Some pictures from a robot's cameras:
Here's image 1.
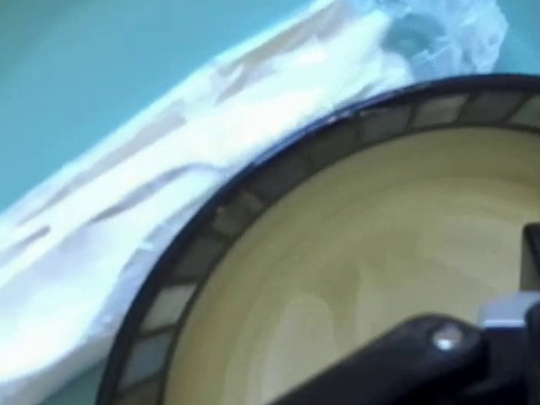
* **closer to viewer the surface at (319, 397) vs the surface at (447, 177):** the surface at (319, 397)
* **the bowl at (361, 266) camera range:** 25.3 cm
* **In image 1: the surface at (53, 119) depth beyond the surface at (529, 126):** 3.3 cm
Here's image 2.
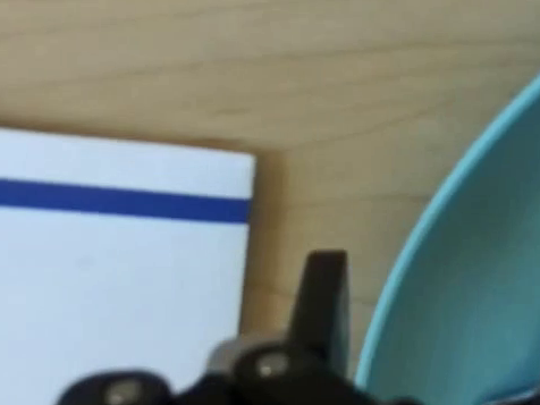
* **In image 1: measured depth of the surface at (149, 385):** 21.8 cm
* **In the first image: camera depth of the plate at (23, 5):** 24.1 cm
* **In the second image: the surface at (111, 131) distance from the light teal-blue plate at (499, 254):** 9.1 cm
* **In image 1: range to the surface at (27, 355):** 24.7 cm
